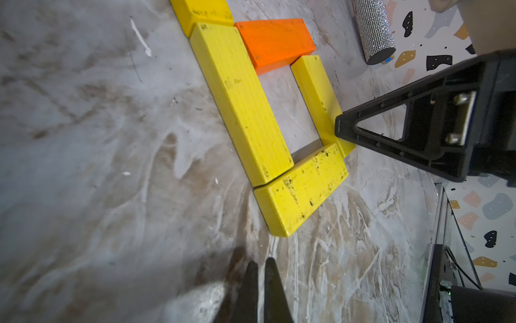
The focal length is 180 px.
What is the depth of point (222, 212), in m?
0.095
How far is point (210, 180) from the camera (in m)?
0.095
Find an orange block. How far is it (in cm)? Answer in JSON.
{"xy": [276, 41], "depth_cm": 13.3}
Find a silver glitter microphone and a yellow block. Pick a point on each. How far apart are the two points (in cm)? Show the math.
Silver glitter microphone: pixel (373, 26), depth ≈ 27.6 cm
Yellow block: pixel (289, 199), depth ≈ 10.5 cm
Gap in the image plane ≈ 27.1 cm
Depth gap = 27.6 - 10.5 = 17.1 cm
Total distance = sqrt(gap in the image plane^2 + depth gap^2) = sqrt(27.1^2 + 17.1^2) = 32.0 cm
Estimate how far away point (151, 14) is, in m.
0.095
